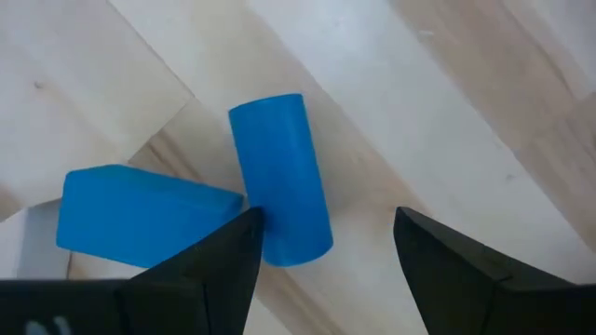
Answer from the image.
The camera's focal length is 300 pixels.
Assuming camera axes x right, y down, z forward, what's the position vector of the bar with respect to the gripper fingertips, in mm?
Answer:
(-70, -1, 2)
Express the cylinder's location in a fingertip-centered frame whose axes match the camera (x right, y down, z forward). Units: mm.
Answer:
(-18, -17, 0)
